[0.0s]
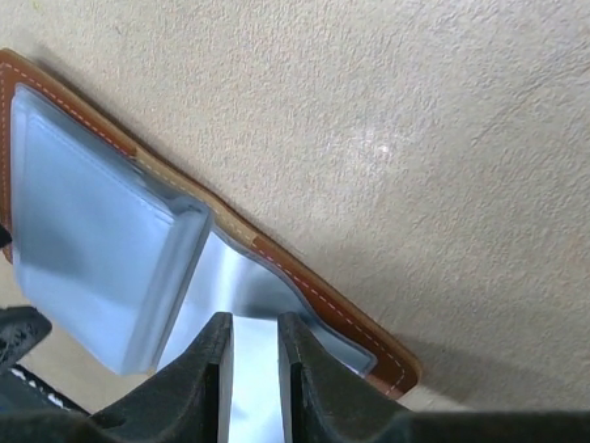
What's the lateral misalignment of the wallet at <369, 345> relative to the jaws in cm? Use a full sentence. The off-center distance of the wallet at <369, 345> from the gripper centerline is 3.1 centimeters right.
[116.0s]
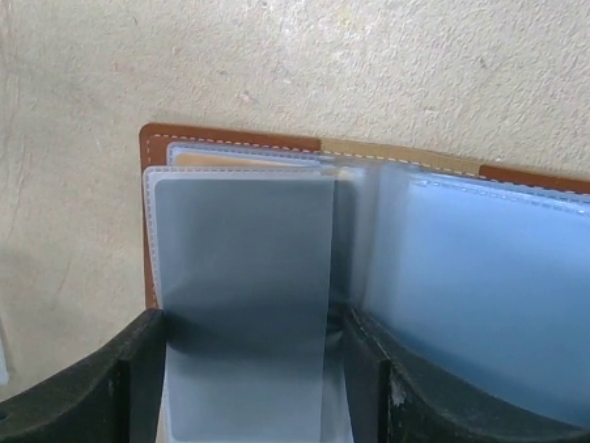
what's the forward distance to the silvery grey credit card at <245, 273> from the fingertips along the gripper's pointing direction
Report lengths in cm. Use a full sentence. The gripper's remaining advance to be level with the silvery grey credit card at <245, 273> is 0.6 centimeters.
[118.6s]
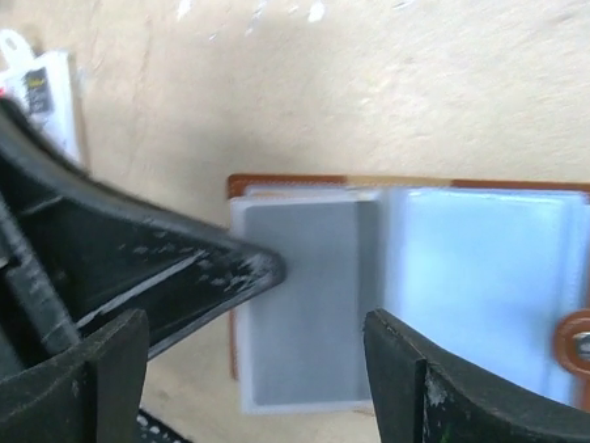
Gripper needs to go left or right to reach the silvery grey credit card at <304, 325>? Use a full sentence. To center on the silvery grey credit card at <304, 325>, the arm must translate right.
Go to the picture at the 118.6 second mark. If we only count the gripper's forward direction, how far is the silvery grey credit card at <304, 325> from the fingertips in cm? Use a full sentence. The remaining forward travel before the fingers are even with the silvery grey credit card at <304, 325> is 3.7 centimeters.
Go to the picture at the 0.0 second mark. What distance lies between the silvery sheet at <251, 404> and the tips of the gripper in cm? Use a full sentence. The gap from the gripper tips to the silvery sheet at <251, 404> is around 4.0 centimeters.
